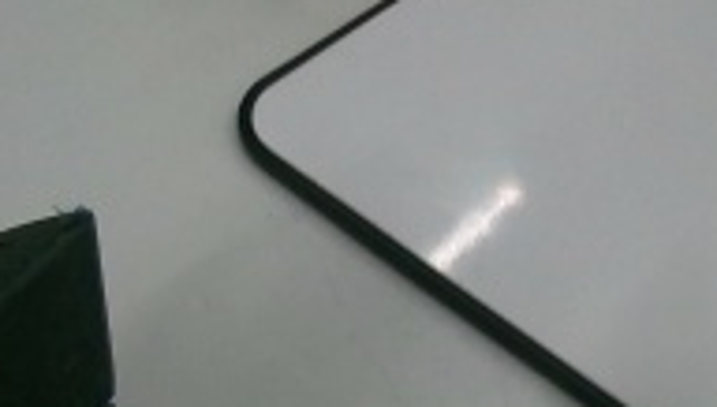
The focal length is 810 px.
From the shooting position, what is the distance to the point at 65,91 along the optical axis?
21.2 cm

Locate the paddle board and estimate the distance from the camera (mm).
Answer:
(647, 132), 202 mm

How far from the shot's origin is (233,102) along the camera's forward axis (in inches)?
8.25

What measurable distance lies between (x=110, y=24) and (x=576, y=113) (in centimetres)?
13.0

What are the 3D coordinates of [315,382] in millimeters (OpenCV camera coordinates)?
(-8, 35, 161)

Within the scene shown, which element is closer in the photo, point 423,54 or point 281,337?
point 281,337

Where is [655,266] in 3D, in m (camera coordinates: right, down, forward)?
(0.066, 0.014, 0.175)

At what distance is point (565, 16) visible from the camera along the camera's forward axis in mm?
231

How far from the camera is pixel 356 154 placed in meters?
0.195

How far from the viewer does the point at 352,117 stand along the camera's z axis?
203mm

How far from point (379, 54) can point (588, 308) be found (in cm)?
9.1

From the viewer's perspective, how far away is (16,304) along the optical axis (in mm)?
74

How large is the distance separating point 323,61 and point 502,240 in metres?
0.072

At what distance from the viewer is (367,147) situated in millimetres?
197

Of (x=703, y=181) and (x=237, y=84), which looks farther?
(x=237, y=84)

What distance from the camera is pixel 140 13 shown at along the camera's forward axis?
233 millimetres

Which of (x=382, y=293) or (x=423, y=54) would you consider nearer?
(x=382, y=293)

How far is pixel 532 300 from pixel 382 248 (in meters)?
0.034
